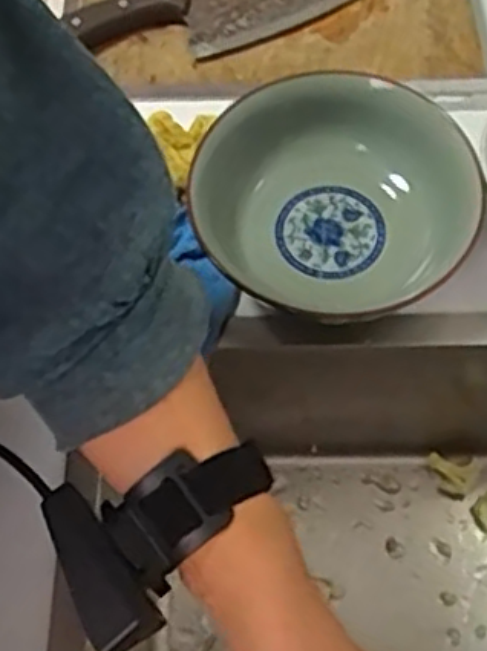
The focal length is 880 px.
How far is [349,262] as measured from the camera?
0.520m

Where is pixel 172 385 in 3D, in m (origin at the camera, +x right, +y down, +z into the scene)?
(-0.029, 0.024, 0.353)

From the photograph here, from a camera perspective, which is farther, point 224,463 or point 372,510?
point 372,510

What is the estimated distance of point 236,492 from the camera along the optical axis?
347 mm

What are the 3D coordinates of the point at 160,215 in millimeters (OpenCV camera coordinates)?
(-32, -42, 337)

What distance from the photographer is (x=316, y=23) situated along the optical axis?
0.678 m

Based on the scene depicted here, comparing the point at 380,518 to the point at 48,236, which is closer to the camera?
the point at 48,236

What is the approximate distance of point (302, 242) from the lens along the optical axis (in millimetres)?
525

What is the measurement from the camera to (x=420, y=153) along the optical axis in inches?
20.22

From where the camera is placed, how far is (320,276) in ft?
1.696

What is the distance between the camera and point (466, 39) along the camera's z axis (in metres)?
0.663

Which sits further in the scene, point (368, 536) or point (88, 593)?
point (368, 536)

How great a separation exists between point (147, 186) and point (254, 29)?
0.372 metres

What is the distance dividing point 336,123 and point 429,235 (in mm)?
87

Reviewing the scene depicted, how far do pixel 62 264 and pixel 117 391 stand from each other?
5.5cm

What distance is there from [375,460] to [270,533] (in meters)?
0.337

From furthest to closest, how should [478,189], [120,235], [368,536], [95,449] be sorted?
[368,536] → [478,189] → [95,449] → [120,235]

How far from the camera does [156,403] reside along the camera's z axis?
0.350 m

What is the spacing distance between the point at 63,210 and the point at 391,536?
0.414 m

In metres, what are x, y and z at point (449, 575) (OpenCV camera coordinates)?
(0.149, 0.181, 0.639)

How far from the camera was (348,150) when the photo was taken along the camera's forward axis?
0.531 metres

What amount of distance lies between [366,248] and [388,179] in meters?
0.045

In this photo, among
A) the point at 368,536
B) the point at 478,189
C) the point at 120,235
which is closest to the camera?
the point at 120,235
